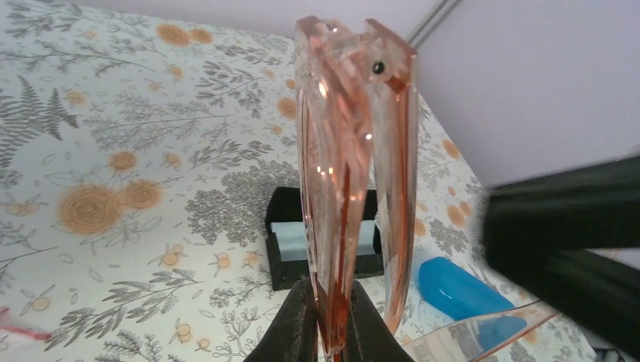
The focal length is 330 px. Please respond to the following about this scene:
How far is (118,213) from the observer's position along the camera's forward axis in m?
0.28

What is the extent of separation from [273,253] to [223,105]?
0.670 feet

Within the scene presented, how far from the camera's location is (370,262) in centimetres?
38.0

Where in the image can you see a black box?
(285,249)

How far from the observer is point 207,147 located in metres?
0.37

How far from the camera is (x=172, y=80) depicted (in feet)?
1.28

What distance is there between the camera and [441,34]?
2.365 feet

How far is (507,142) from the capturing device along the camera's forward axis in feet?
2.13

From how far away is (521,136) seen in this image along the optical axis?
63.0cm

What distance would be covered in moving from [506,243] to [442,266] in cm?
37.2

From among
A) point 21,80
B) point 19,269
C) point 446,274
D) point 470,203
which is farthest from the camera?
point 470,203

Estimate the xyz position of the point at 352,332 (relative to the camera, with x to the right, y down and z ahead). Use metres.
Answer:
(0.006, 0.030, 0.064)

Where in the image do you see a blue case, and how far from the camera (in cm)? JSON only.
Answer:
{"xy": [456, 290], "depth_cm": 40.0}

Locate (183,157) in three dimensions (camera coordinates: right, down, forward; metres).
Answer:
(-0.146, -0.024, 0.345)

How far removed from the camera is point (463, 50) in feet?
2.26

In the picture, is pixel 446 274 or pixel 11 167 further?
pixel 446 274

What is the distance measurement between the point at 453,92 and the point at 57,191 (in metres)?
0.71

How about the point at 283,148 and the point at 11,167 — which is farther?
the point at 283,148

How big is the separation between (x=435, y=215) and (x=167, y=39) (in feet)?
1.52
